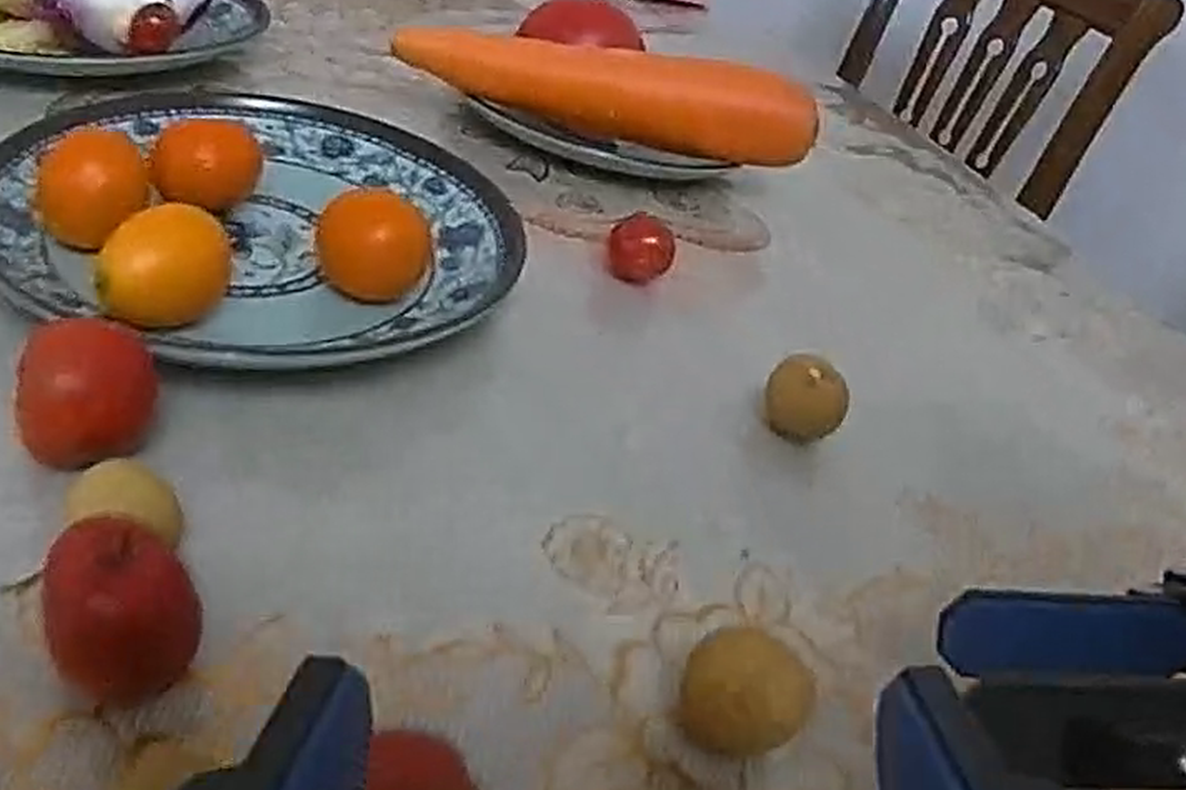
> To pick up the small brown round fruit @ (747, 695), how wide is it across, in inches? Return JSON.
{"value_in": 1.0}
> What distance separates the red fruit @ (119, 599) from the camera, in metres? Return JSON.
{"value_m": 0.152}
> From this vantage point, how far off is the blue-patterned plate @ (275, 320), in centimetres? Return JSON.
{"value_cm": 26.9}
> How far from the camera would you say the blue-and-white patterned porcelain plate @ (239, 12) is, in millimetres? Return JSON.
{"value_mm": 460}
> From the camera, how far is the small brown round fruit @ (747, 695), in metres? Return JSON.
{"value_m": 0.185}
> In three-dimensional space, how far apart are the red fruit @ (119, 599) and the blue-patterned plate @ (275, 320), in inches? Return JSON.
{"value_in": 5.1}
